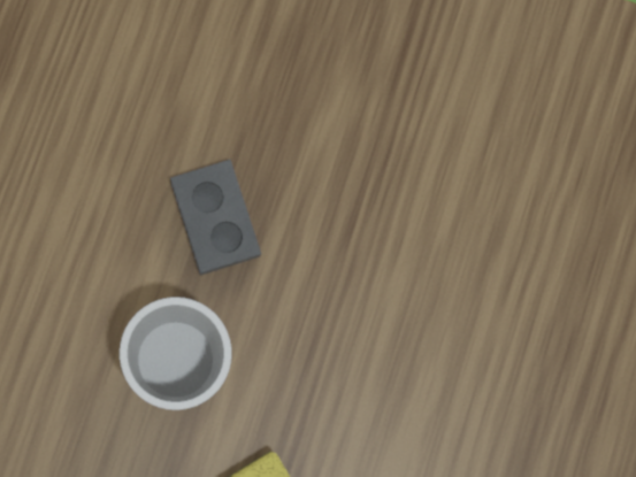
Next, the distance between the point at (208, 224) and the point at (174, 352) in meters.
0.091
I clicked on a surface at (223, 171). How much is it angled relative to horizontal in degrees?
0
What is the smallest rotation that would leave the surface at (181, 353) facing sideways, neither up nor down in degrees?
90
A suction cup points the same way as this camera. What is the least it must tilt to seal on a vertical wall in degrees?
80
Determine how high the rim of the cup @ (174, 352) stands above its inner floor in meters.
0.080
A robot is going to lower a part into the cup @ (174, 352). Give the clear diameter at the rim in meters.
0.061
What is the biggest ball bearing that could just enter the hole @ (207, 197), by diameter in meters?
0.022
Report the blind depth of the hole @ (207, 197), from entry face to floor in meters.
0.005
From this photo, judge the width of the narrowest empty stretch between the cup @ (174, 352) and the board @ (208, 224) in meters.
0.030
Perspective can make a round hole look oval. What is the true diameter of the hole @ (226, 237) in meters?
0.022
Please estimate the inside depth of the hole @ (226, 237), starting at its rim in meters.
0.006
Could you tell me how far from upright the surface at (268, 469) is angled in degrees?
90
